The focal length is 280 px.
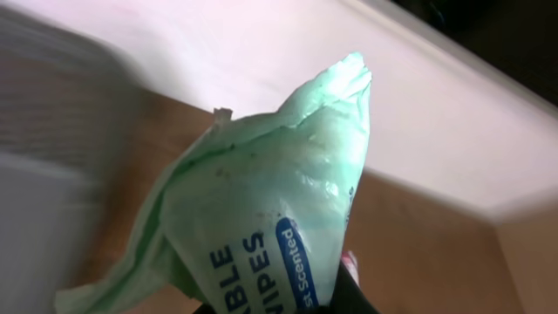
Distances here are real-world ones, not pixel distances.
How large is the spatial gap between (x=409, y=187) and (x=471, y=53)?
47.3 centimetres

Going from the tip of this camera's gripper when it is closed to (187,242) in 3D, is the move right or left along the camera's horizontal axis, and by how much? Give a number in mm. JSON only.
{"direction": "left", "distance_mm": 22}

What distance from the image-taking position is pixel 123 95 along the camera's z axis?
1.941 ft

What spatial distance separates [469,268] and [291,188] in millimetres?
994

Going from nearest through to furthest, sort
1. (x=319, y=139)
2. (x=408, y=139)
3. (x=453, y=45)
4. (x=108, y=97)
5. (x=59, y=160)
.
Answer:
(x=319, y=139), (x=59, y=160), (x=453, y=45), (x=108, y=97), (x=408, y=139)

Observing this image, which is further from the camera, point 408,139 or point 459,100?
point 408,139

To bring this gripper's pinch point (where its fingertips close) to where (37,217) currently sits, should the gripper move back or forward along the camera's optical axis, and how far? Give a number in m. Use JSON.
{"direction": "forward", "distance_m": 0.301}

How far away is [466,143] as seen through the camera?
0.697 m

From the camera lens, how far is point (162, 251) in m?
0.075

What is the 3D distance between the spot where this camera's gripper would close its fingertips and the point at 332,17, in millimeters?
455

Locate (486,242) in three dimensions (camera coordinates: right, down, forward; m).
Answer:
(0.685, 0.283, 0.937)

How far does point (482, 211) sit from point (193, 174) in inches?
47.09

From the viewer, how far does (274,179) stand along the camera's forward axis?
2.96 inches

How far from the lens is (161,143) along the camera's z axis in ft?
1.901

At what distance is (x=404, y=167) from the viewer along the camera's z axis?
2.625ft

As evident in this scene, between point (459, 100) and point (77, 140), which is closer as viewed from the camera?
point (77, 140)

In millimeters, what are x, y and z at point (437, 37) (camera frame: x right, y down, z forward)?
(269, -208, 485)

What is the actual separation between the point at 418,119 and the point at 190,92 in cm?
51.0

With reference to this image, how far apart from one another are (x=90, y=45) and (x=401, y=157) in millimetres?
752

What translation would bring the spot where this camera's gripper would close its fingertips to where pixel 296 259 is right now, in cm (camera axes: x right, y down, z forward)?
(0.4, -1.0, -2.8)

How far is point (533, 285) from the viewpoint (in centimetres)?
87.3

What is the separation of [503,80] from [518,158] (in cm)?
30.4

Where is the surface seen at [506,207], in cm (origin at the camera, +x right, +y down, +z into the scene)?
(77.5, 17.1, 96.2)

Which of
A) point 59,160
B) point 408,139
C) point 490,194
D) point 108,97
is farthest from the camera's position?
point 490,194

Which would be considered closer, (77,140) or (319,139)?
(319,139)

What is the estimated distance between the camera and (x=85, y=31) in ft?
1.656

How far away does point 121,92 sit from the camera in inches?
23.35
